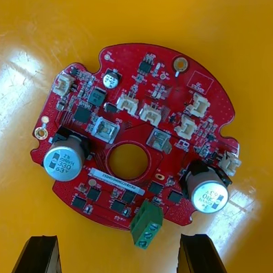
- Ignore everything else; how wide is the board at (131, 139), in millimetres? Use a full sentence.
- The span of the board at (131, 139) from edge to edge is 84 millimetres.
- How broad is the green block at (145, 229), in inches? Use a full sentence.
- Measured across, the green block at (145, 229) comes to 0.8 inches.
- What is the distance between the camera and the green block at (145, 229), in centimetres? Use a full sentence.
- Relative to the camera, the green block at (145, 229) sits at a depth of 12.0 centimetres.
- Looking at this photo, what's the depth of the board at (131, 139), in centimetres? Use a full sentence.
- Looking through the camera, the board at (131, 139) is about 12.3 centimetres away.
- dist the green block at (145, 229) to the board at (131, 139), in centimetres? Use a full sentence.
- The segment joining the green block at (145, 229) and the board at (131, 139) has a length of 4.0 centimetres.
